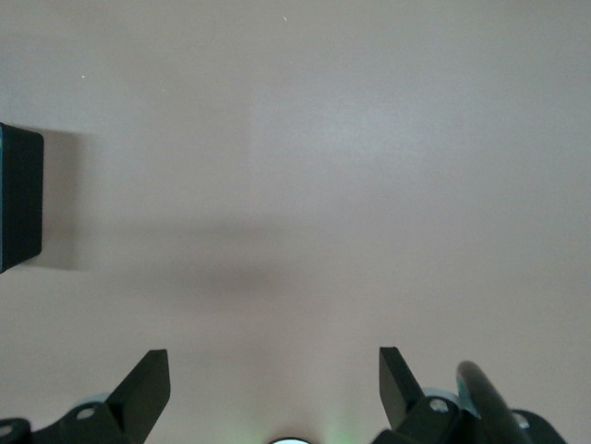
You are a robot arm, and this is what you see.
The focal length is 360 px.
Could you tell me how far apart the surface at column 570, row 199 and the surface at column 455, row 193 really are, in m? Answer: 0.208 m
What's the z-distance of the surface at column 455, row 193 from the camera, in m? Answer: 0.638 m
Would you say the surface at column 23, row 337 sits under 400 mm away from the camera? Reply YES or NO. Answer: NO
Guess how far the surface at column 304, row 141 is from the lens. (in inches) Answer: 24.7 in
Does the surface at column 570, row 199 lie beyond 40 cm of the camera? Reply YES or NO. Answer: YES
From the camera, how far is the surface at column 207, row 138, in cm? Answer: 62.8 cm
